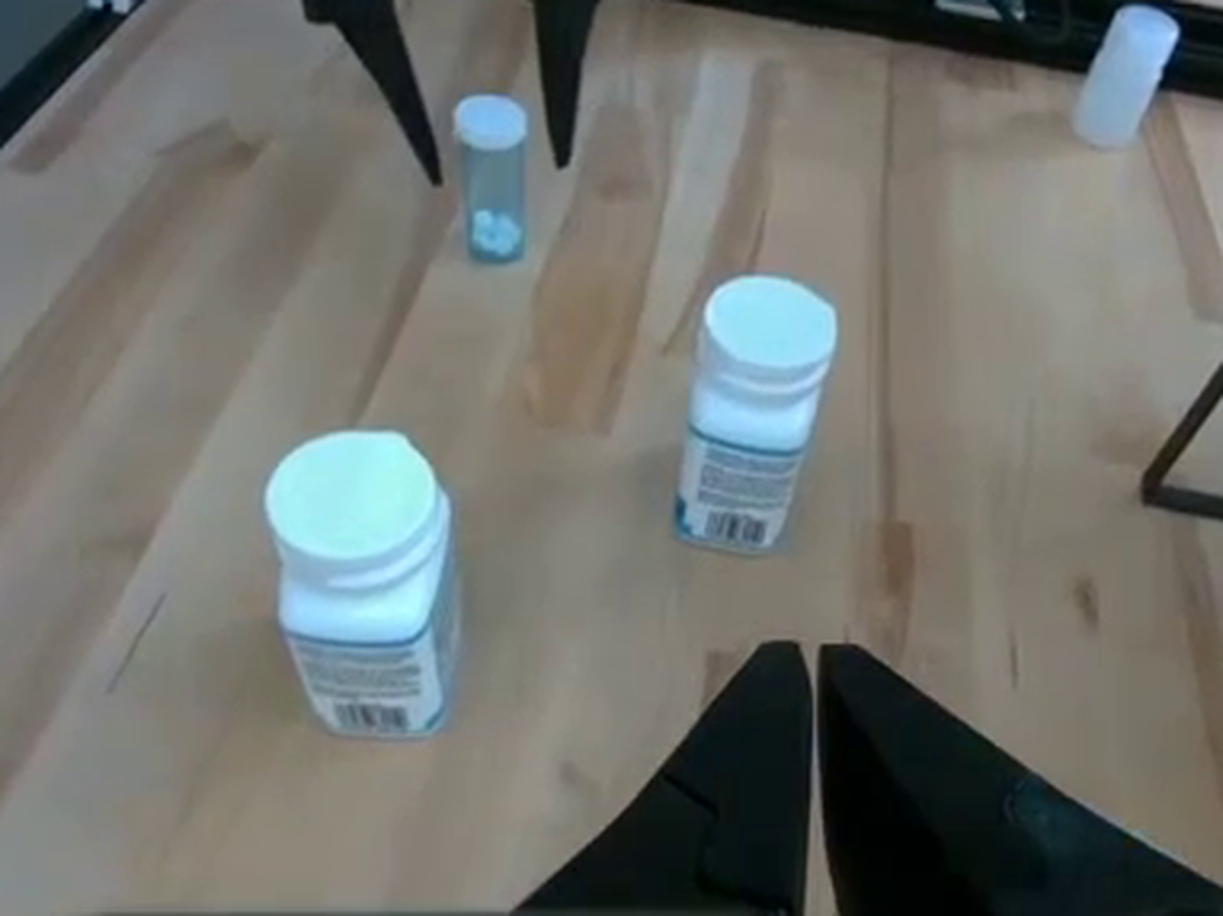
[request] Would a rightward swipe starting at the white bottle at (360, 510), as seen by the camera, head toward the cap at (773, 321)?
[reply] yes
[request] After swapping the positions of the cap at (773, 321) and the white bottle at (360, 510) in an editor, which side of the cap at (773, 321) is the white bottle at (360, 510) on, right or left?
[reply] right
